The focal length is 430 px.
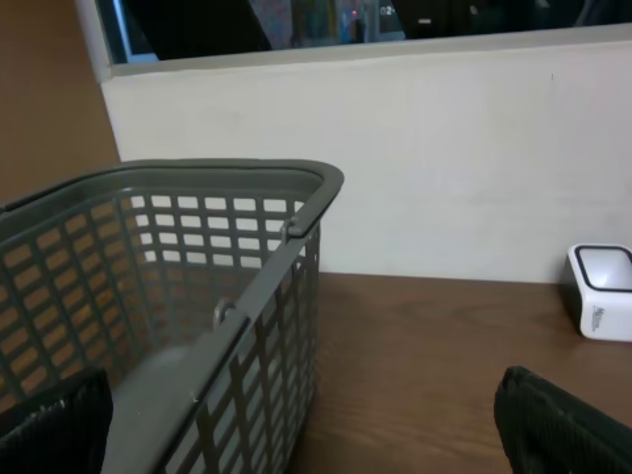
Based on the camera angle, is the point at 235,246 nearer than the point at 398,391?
Yes

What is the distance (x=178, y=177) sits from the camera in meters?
0.46

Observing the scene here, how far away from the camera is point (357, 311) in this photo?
0.67 metres

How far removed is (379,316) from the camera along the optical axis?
0.66m

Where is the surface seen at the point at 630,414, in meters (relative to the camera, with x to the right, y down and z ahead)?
(0.339, 0.192, 0.467)

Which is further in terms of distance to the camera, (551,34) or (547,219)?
(547,219)

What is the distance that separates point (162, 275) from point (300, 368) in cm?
22.4

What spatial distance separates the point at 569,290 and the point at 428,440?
33.6 centimetres

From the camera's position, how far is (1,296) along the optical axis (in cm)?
35.8

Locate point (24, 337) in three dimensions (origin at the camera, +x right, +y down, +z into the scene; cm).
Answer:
(-26.6, 9.2, 37.8)

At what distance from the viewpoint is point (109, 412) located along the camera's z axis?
9.6 centimetres

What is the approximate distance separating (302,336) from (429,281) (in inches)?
16.62

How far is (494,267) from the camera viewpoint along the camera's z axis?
712mm

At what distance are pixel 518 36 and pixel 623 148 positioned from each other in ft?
0.70

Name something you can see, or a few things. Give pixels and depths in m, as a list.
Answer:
- white wall [408, 171]: 0.676 m

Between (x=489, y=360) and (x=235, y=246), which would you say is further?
(x=489, y=360)

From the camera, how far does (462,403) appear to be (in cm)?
49.4

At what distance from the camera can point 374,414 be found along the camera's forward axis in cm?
48.9
